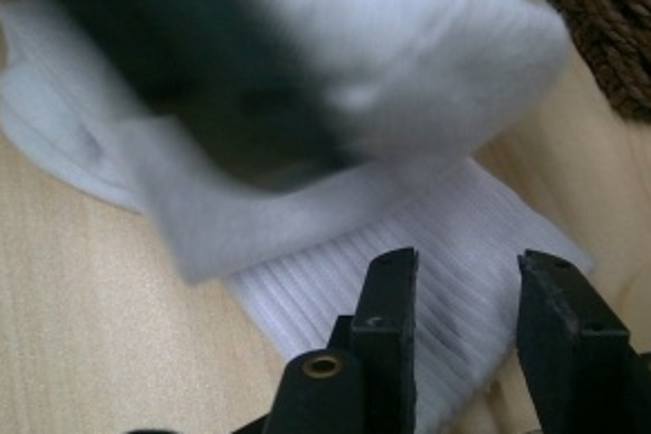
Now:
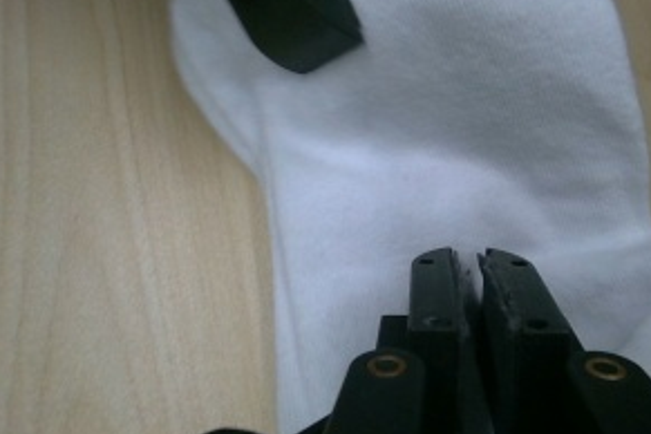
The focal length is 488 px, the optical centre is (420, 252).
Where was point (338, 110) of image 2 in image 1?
hidden
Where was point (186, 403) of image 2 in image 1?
[27, 321]
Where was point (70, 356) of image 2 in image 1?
out of view
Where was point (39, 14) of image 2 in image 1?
out of view
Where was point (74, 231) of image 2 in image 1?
out of view
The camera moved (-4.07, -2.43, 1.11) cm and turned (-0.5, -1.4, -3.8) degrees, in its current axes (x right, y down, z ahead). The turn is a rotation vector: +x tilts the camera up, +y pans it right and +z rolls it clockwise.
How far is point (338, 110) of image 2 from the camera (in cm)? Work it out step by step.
Match in image 1: hidden, so can't triangulate
Estimated depth ≈ 10.6 cm
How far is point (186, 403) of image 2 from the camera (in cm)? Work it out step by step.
Match in image 1: (27, 321)
Lens distortion: small
Corrected for the turn = (27, 321) rotated by (0.5, 1.4, 3.8) degrees = (43, 290)
Shift in x = 43 - 186 = -143 px
Pixels from centre = 43 - 420 = -377 px
Depth = (focal length · move right - pixels from centre · move ahead) / shift = (488 · (-4.07) - (-377) · 1.11) / (-143) = (-1986.16 - (-418.47)) / (-143) = -1567.69 / (-143) = 11.0 cm
